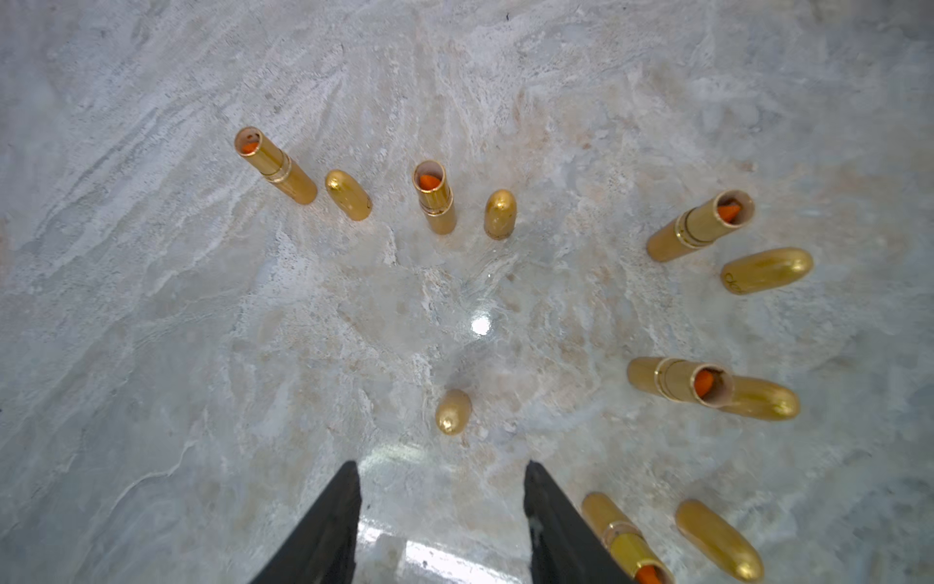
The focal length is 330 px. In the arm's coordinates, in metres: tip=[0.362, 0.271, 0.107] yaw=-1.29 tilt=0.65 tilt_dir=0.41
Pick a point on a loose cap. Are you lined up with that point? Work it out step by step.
Loose cap: pixel (454, 411)
Going straight down, the gripper lands at: (462, 429)
Offset right in the picture ≈ -0.004 m
Offset up in the picture ≈ 0.007 m
Picture right, in the arm's axes = (cos(yaw), sin(yaw)) = (cos(-1.29), sin(-1.29)) = (0.277, -0.961)
Picture up, in the arm's axes = (-sin(yaw), cos(yaw)) = (0.961, 0.277)
Move = offset right * picture right + offset up * picture up = -0.004 * (0.277, -0.961) + 0.007 * (0.961, 0.277) = (0.006, 0.006) m
New position = tip + move = (0.362, 0.271) + (0.006, 0.006) = (0.368, 0.277) m
Length of the move = sqrt(0.006^2 + 0.006^2) = 0.008 m
Lined up (within 0.02 m)? 0.008 < 0.02, so yes
